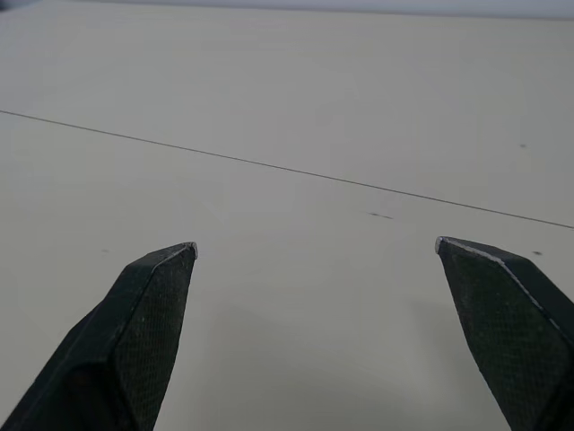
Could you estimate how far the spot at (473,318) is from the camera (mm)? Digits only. 83
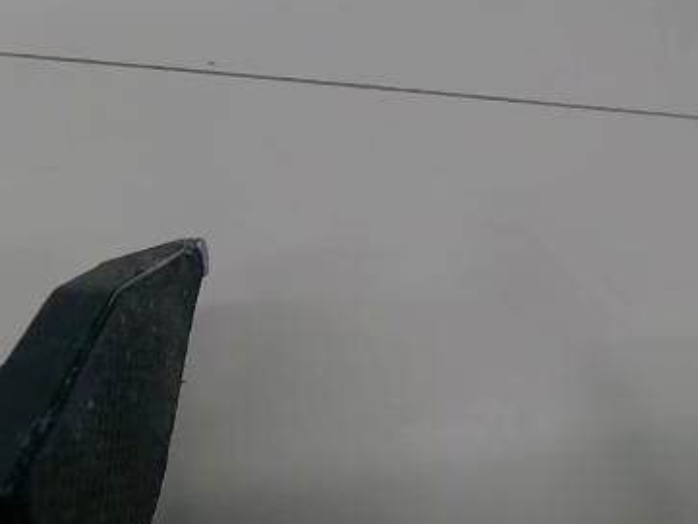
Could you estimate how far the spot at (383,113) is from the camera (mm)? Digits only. 192
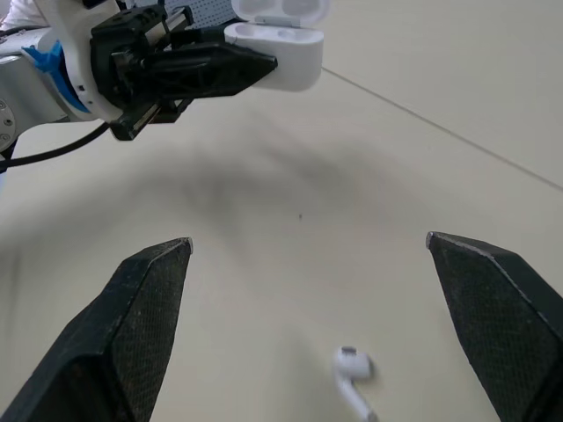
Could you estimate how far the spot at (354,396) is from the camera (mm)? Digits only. 153
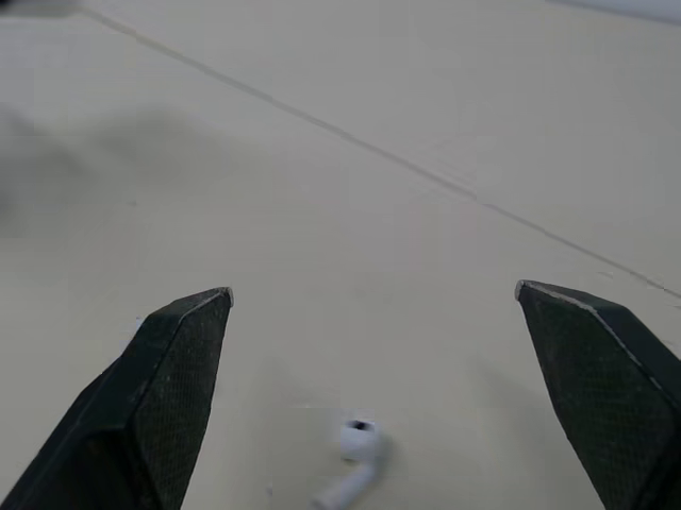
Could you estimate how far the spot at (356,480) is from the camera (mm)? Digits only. 122
